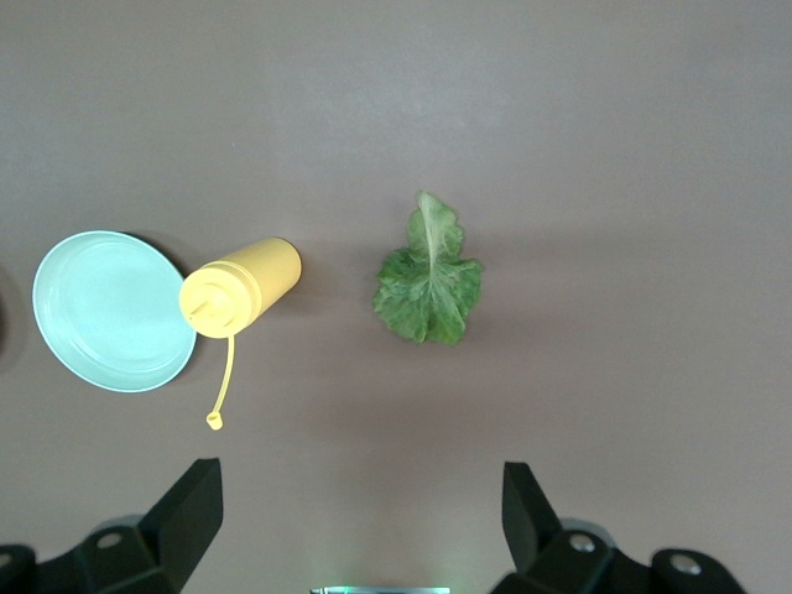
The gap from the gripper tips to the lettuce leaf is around 38 cm.
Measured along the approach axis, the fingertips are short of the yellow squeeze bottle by 24 cm.
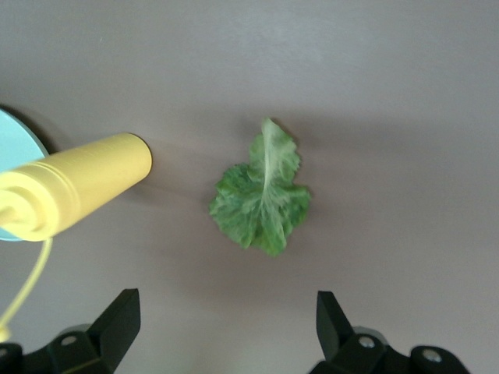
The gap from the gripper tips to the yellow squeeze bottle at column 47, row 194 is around 17 cm.
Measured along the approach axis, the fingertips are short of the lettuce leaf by 21 cm.
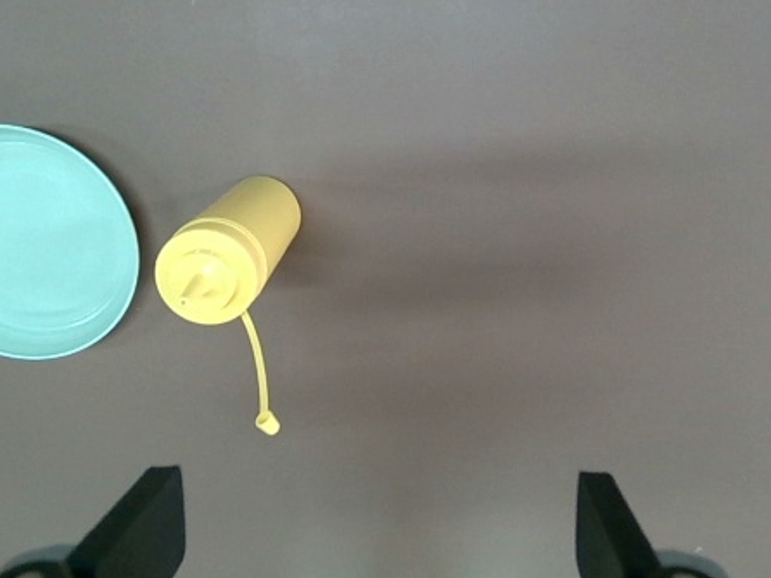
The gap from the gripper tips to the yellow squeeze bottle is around 26 cm.
